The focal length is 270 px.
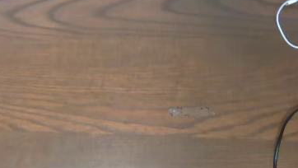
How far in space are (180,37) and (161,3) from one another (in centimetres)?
8.5

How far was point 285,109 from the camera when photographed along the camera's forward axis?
0.47 m

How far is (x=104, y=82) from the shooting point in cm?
51.2

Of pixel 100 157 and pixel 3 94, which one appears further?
pixel 3 94

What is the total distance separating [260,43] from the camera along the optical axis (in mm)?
513

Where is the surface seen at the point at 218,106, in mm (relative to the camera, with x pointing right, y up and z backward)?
(124, -41, -482)

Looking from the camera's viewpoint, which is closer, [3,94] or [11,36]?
[3,94]

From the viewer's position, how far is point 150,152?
466mm

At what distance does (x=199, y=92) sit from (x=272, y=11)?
0.21 meters

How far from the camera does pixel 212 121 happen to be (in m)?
0.47

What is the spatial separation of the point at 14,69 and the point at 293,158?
0.55 meters

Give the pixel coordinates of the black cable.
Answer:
(277, 150)

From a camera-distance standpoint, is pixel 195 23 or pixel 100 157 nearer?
pixel 100 157

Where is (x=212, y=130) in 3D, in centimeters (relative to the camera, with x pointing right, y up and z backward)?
(11.0, -8.2, -46.9)

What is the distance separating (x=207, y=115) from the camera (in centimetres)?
47.8

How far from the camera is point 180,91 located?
49.5cm

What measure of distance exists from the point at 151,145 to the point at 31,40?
328mm

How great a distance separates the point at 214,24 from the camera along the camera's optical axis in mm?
532
